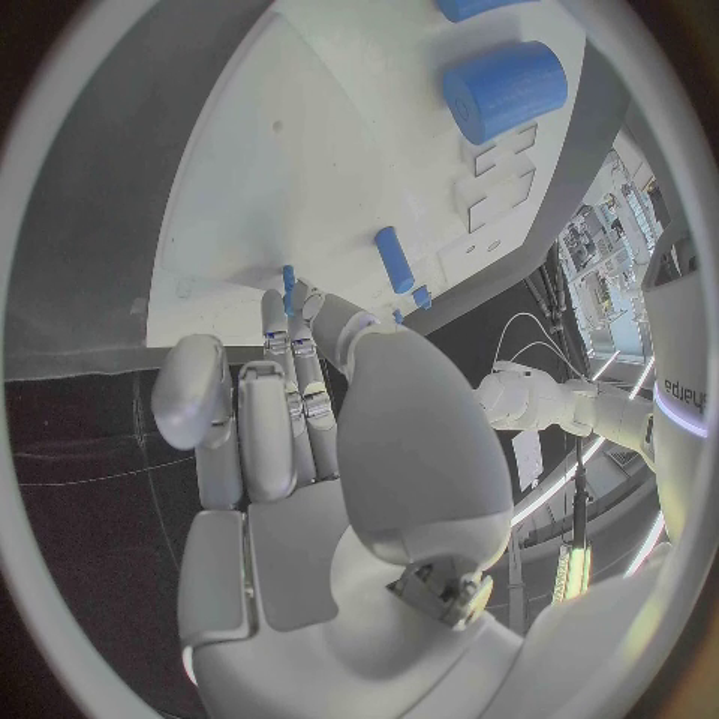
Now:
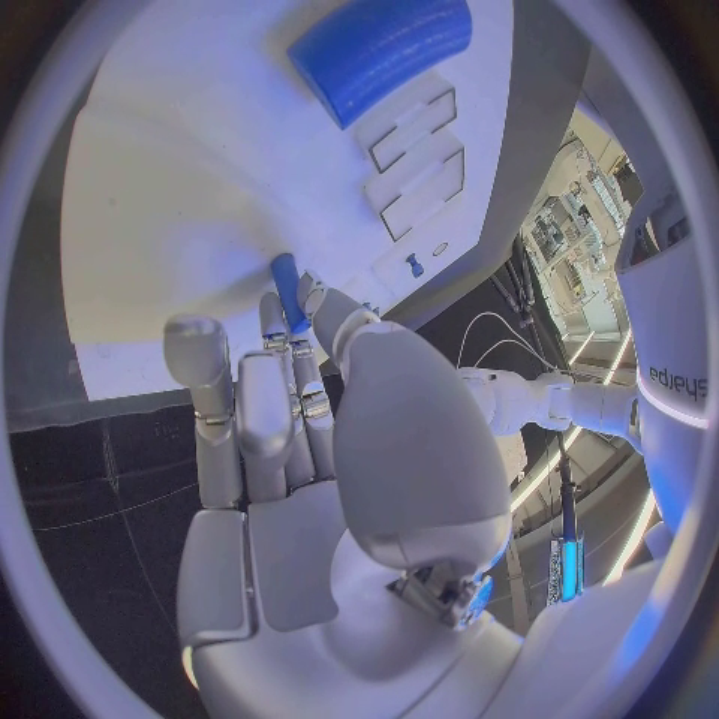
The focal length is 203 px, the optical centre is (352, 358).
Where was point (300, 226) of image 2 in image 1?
[404, 205]
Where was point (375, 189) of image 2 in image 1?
[464, 188]
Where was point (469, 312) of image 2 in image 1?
[508, 309]
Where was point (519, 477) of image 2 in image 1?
[532, 484]
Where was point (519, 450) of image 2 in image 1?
[536, 456]
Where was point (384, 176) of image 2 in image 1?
[477, 179]
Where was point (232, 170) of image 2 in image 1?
[377, 142]
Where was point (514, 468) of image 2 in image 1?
[529, 474]
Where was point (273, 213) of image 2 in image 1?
[390, 188]
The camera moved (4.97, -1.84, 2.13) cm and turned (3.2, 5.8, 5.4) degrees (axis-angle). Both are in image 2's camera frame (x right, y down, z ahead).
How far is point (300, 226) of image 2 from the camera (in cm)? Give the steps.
In image 1: (404, 205)
Lens distortion: too large to triangulate
Estimated depth ≈ 11.7 cm
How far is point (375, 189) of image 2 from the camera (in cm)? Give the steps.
In image 1: (464, 188)
Lens distortion: too large to triangulate
Estimated depth ≈ 11.0 cm
